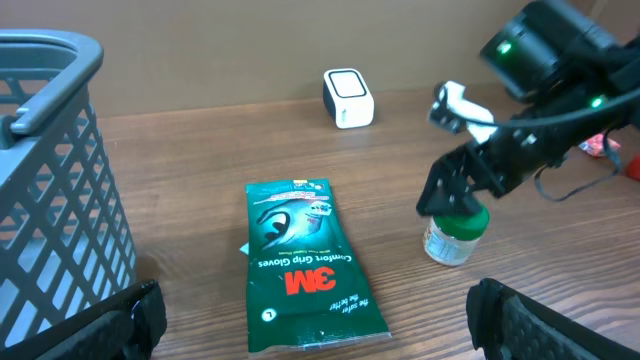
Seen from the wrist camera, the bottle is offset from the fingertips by 15.9 cm right.
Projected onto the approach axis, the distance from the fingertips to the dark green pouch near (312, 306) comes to 17.6 cm.
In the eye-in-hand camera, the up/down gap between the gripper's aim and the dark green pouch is 19.4 cm down.
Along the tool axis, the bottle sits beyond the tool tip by 25.0 cm.
